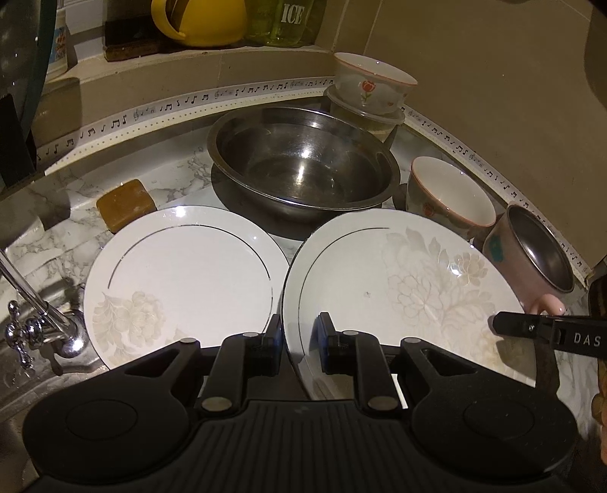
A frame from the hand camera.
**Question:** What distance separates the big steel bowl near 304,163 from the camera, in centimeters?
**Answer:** 32.2 centimeters.

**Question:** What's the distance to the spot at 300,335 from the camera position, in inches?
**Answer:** 6.0 inches.

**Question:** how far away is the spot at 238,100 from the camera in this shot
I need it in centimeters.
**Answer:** 29.3 centimeters.

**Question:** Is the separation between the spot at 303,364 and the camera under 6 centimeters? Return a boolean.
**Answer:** False

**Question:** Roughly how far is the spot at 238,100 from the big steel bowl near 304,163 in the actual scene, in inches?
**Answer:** 4.3 inches.

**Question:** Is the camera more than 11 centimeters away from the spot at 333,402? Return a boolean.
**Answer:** False

